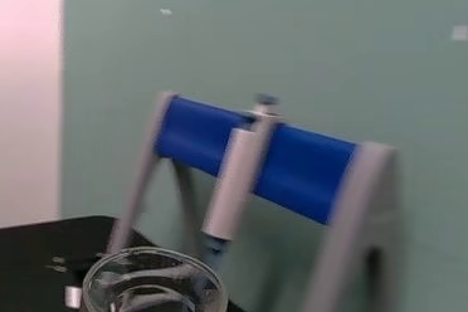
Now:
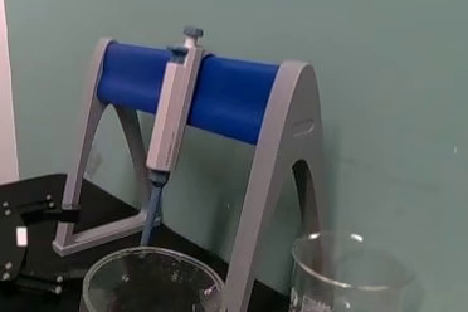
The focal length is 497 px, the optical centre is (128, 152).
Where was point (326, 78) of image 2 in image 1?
[402, 157]
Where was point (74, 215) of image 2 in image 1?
hidden
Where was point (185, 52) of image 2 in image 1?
[255, 119]
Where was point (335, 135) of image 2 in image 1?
[408, 217]
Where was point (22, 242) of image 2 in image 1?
[73, 303]
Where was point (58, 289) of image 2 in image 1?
out of view
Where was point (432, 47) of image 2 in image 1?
out of view
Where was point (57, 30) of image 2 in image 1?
[113, 74]
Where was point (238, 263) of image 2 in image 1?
out of view
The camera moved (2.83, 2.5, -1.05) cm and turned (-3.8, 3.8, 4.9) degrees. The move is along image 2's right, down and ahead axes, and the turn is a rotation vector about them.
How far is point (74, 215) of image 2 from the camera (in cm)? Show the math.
Same point in image 1: hidden, so can't triangulate
Depth by eye ≈ 45.9 cm
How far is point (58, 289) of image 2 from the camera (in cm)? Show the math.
Same point in image 1: out of view, so can't triangulate
Depth by eye ≈ 38.5 cm
